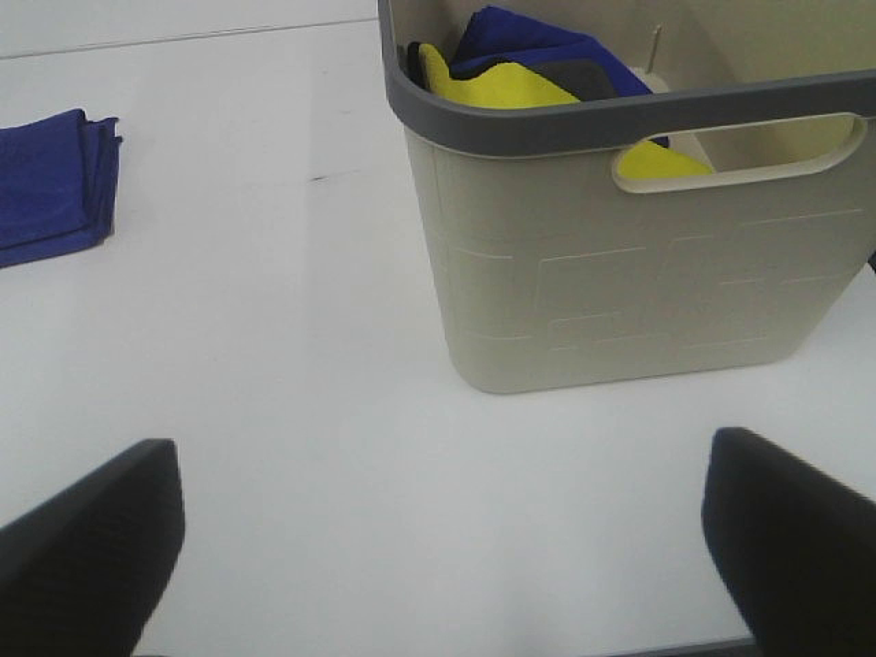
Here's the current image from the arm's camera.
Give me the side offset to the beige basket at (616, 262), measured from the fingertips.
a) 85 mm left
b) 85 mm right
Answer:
b)
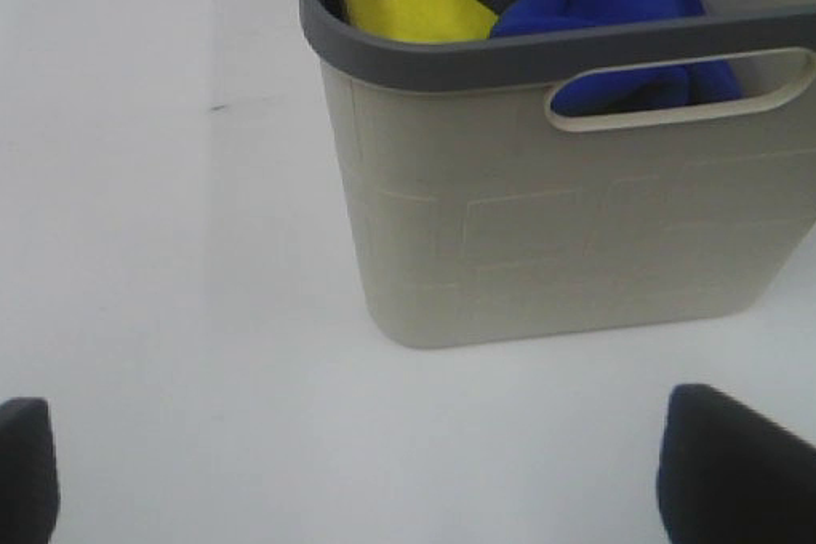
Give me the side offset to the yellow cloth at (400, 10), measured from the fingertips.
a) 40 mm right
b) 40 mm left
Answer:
a)
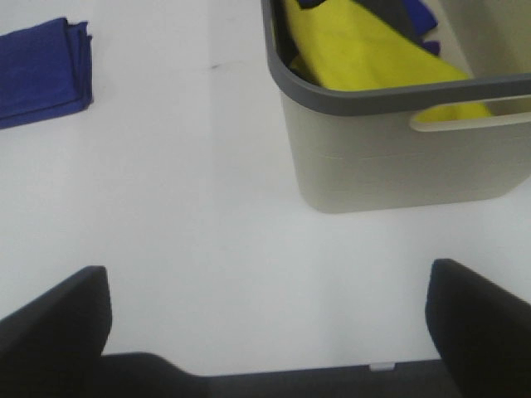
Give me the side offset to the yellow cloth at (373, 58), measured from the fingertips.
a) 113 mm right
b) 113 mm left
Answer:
a)
